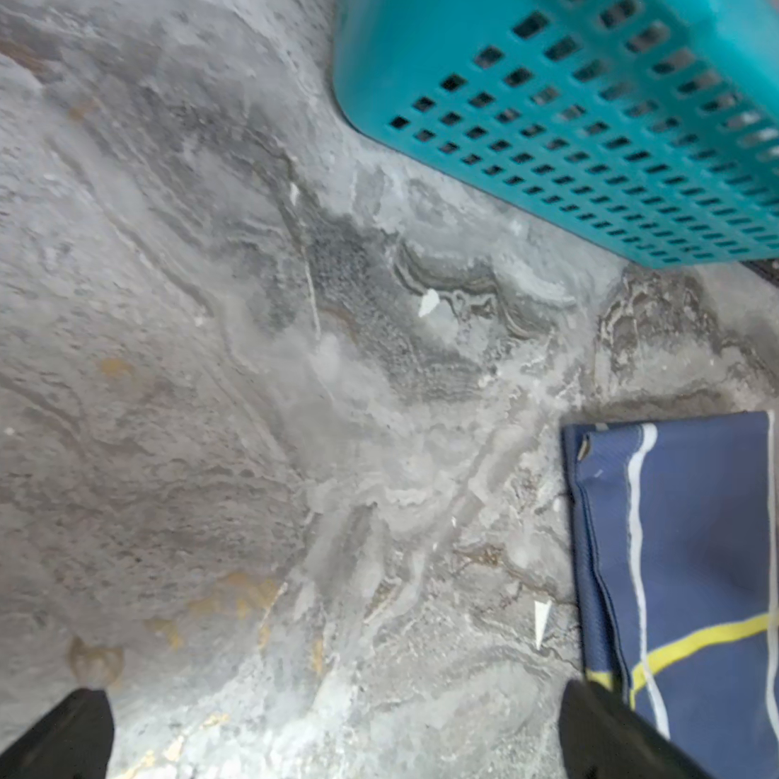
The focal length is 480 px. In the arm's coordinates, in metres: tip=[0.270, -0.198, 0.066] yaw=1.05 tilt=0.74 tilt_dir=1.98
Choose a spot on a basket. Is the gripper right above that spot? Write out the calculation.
Basket: at (661, 122)
Where the gripper would land: (252, 624)
Error right in the picture ≈ 0.085 m
Error up in the picture ≈ 0.128 m
Picture right, in the arm's axes = (cos(yaw), sin(yaw)) = (cos(1.05), sin(1.05)) = (0.498, 0.867)
Picture up, in the arm's axes = (-sin(yaw), cos(yaw)) = (-0.867, 0.498)
Move = error right × picture right + error up × picture up = 0.085 × (0.498, 0.867) + 0.128 × (-0.867, 0.498) = (-0.069, 0.137) m
Goal = tip + move = (0.270, -0.198) + (-0.069, 0.137) = (0.201, -0.061) m
Distance to move = √((-0.069)² + 0.137²) = 0.153 m
Lined up (within 0.02 m)? 0.153 ≥ 0.02, so no
